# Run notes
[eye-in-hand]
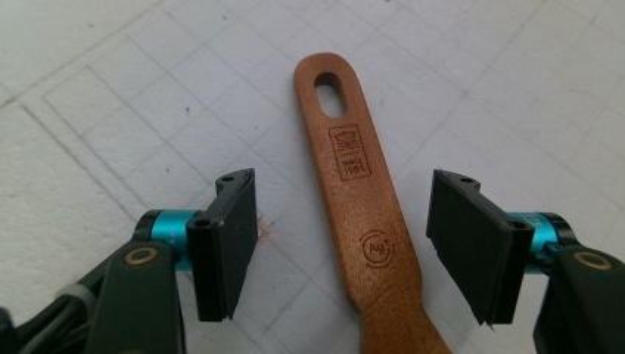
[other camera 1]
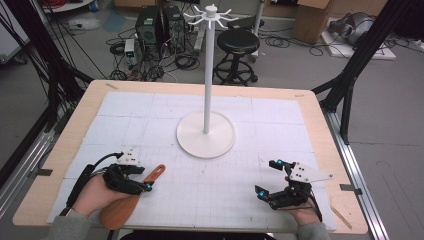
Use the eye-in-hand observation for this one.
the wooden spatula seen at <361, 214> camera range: 10.4 cm
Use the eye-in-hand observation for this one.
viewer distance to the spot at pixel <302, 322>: 10.0 cm
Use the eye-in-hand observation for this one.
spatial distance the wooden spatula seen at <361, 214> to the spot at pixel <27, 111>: 12.7 cm
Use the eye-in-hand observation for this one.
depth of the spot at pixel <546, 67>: 14.2 cm
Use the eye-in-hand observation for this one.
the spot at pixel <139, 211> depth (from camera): 10.8 cm
